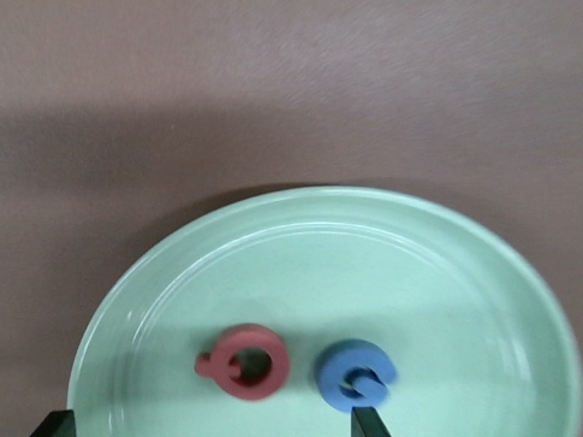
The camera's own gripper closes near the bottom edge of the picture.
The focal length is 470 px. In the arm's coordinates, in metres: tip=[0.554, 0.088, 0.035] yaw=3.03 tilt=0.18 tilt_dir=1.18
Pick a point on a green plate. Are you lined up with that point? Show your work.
Green plate: pixel (328, 265)
Going straight down, the gripper lands at: (220, 374)
Gap right in the image ≈ 0.042 m
Gap up in the image ≈ 0.045 m
Image right, in the arm's axes = (cos(yaw), sin(yaw)) = (cos(3.03), sin(3.03)) = (-0.994, 0.111)
Image up, in the arm's axes = (-sin(yaw), cos(yaw)) = (-0.111, -0.994)
Move = gap right × image right + gap up × image up = 0.042 × (-0.994, 0.111) + 0.045 × (-0.111, -0.994) = (-0.047, -0.040) m
Target = tip + move = (0.554, 0.088) + (-0.047, -0.040) = (0.507, 0.048) m
Length of the move = √((-0.047)² + (-0.040)²) = 0.062 m
Lined up (within 0.02 m)? 0.062 ≥ 0.02, so no
